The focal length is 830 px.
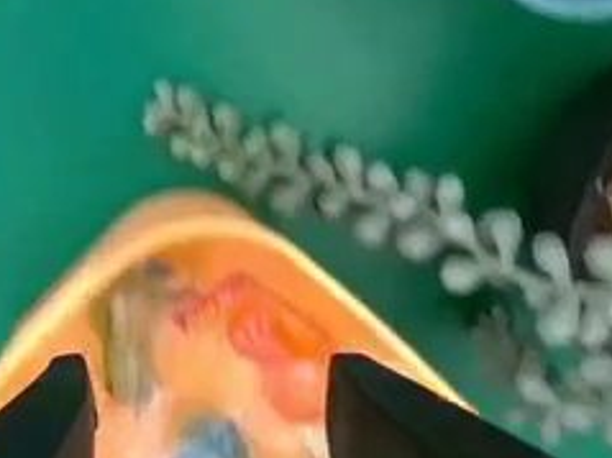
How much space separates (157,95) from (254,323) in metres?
0.068

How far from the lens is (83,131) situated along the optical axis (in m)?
0.219

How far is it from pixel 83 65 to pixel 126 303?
0.210 ft

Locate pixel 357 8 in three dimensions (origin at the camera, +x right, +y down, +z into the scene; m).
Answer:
(0.012, -0.057, 0.225)

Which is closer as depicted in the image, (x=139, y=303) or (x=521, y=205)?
(x=139, y=303)

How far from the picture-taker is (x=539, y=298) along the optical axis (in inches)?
7.97

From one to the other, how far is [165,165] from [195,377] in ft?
0.200

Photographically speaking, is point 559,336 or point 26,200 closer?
point 559,336

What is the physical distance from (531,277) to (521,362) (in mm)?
35

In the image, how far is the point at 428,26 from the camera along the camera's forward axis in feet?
0.755

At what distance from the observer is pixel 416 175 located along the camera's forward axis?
22.9cm

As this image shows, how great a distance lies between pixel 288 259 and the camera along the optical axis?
17.9 centimetres

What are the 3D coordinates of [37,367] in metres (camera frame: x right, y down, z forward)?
(-0.066, 0.034, 0.194)

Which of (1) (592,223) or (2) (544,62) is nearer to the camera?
(1) (592,223)

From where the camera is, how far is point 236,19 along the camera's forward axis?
218 mm

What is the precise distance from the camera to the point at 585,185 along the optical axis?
19.5 cm

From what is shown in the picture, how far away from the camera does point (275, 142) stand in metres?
0.224

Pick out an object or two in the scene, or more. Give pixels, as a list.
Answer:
- yellow-orange rounded basket (80, 308)
